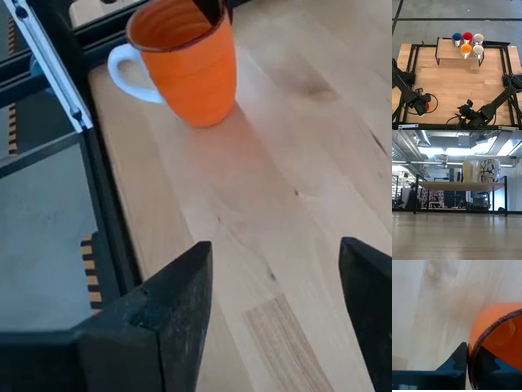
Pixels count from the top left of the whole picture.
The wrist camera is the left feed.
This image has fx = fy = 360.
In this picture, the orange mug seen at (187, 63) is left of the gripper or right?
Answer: Should be left.
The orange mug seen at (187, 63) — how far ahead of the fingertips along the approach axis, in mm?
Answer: About 212 mm along the axis.
